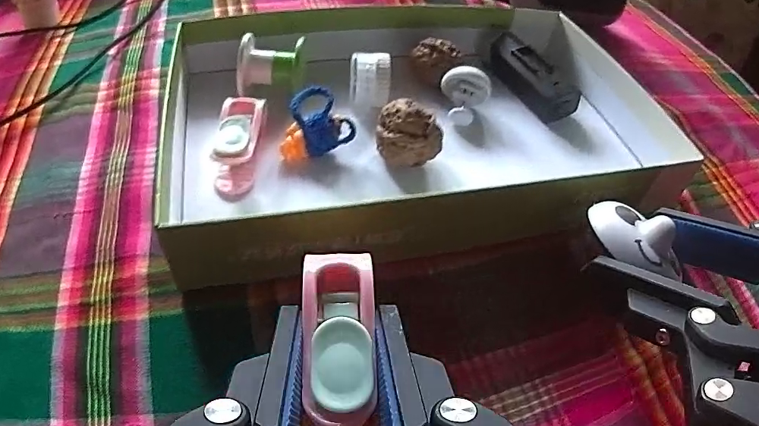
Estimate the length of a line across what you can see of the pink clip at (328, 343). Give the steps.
True size ≈ 1.7 cm
Edges: (302, 344), (374, 343)
Size in the image = √((374 - 302)² + (344 - 343)²) = 72 px
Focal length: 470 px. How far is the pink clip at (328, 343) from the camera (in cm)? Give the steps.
Distance = focal length · true size / size in the image = 470 · 1.7 / 72 = 11.1 cm
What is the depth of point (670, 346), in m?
0.10
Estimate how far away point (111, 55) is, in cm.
27.3
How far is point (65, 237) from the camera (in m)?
0.18
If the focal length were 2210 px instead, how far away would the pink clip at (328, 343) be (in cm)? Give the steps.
Distance = focal length · true size / size in the image = 2210 · 1.7 / 72 = 52.2 cm
